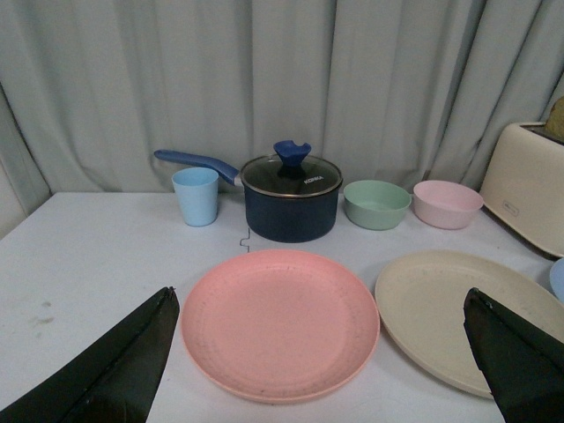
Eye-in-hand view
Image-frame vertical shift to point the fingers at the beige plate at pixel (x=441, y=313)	down
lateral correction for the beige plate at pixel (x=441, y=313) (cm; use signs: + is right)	19.1
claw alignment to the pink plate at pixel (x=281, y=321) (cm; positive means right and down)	-0.8, 25.8
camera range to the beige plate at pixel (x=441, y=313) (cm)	43.7
